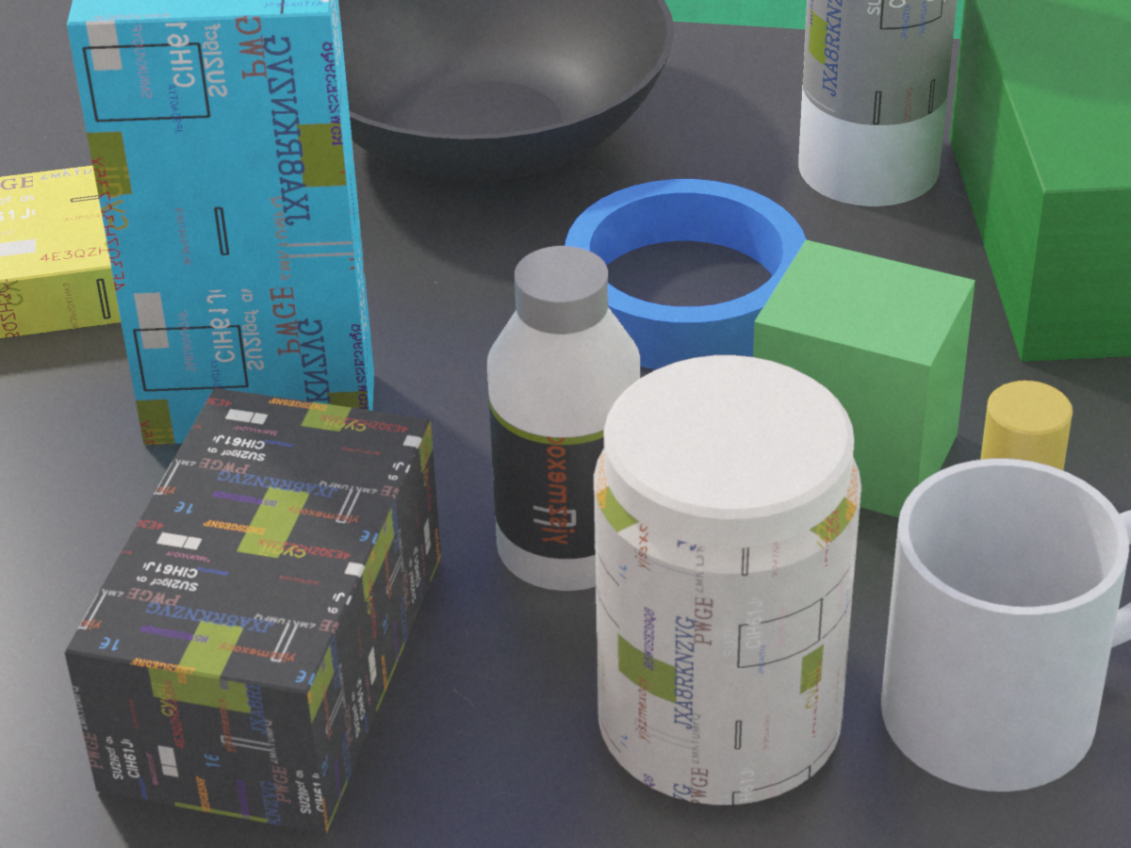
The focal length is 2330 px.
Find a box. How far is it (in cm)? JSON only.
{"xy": [259, 610], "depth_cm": 70.7}
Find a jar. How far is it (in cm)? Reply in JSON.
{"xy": [724, 578], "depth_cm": 65.7}
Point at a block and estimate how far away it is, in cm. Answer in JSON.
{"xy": [876, 357], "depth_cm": 78.6}
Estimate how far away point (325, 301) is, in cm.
82.5
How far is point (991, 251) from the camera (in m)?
0.93
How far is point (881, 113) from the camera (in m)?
0.94
